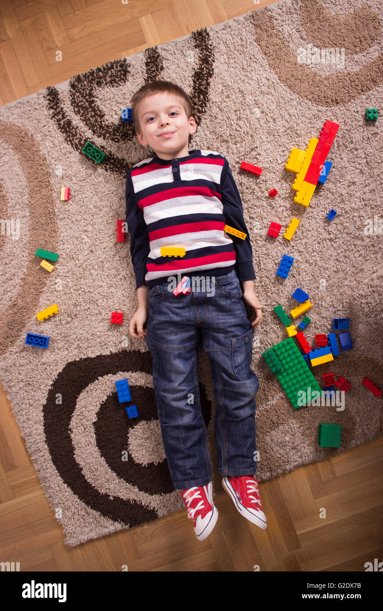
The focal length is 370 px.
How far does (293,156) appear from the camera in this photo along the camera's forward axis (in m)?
1.19

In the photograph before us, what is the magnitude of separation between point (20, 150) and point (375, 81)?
119cm

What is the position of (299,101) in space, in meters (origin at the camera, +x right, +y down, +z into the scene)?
(0.35, -0.67, 1.21)

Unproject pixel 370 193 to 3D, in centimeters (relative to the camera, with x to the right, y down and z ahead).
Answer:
(59, -37, 121)

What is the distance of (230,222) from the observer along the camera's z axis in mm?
1120

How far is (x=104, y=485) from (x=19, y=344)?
53cm

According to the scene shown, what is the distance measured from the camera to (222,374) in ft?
3.54

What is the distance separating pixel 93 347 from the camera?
1.21 meters

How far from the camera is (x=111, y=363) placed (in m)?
1.21

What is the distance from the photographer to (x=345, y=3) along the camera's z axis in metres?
1.20

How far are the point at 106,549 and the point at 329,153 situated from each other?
1469mm

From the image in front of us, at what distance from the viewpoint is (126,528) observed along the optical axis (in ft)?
3.83

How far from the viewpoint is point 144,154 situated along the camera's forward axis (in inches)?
47.8

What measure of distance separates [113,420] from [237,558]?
584 mm

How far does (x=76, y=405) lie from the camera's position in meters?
1.20

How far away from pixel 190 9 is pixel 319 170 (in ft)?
2.25

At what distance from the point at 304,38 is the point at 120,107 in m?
0.64

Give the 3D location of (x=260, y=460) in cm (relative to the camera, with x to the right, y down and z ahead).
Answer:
(22, 50, 118)
